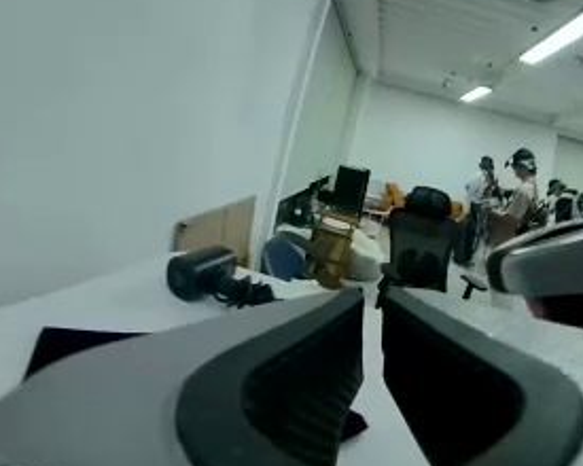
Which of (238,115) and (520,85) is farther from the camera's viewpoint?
(520,85)

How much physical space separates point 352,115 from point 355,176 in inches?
45.16

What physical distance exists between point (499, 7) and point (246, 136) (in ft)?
7.948

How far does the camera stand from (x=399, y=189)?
171.53 inches

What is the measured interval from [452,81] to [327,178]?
2248mm

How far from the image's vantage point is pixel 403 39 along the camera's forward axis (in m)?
3.216

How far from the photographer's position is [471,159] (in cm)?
403.9

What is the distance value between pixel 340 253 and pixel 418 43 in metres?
2.700

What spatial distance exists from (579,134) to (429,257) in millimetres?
4167

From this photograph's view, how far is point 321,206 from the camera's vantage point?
157.32 inches

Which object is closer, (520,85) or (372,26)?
(372,26)

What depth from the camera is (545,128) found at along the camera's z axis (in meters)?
3.634

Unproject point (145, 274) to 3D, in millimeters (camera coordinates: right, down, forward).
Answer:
(-269, 83, 620)

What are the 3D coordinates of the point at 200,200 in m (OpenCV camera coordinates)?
(-0.306, -0.102, 1.112)

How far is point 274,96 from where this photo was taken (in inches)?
56.10

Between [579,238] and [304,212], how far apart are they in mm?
3271

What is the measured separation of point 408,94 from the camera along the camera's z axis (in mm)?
4157

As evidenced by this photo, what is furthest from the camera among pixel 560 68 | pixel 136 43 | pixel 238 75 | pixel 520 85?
pixel 520 85

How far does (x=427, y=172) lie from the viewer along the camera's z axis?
4.225 meters

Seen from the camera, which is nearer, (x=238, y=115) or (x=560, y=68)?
(x=238, y=115)

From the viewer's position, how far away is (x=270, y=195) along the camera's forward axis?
1802 millimetres

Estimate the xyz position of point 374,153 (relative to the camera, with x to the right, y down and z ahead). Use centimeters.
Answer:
(115.8, -111.2, 438.9)

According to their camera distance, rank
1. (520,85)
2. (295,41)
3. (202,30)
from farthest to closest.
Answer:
(520,85)
(295,41)
(202,30)
